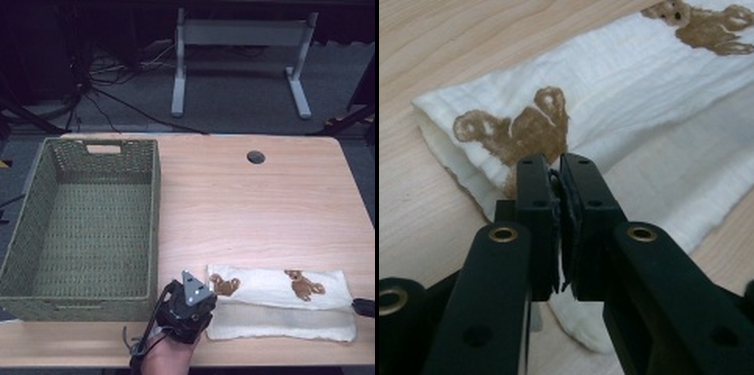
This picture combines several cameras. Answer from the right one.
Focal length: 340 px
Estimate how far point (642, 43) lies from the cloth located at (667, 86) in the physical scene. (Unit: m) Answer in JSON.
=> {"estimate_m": 0.038}
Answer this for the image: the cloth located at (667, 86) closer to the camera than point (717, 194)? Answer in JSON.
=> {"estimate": false}
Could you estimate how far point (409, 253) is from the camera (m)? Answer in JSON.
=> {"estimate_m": 0.143}
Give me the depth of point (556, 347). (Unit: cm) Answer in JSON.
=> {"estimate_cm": 14.0}
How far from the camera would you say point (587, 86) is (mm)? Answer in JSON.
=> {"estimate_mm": 214}
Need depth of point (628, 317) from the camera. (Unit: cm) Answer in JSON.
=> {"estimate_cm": 7.4}
